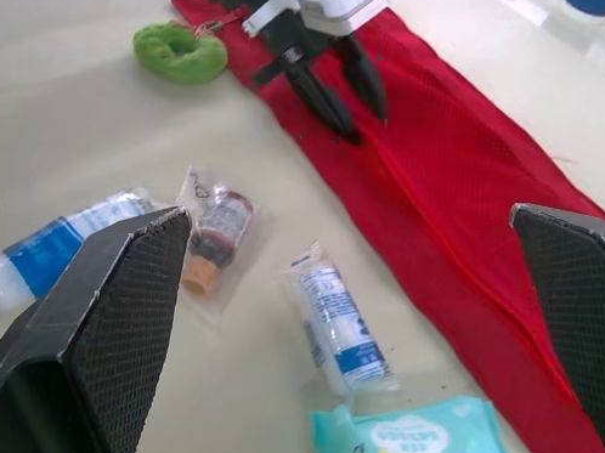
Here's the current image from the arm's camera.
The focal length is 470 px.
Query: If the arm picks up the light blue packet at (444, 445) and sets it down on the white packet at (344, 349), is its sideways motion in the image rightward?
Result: No.
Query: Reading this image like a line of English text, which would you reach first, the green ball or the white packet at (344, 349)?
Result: The green ball.
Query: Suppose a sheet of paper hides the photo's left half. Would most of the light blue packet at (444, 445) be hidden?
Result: No.
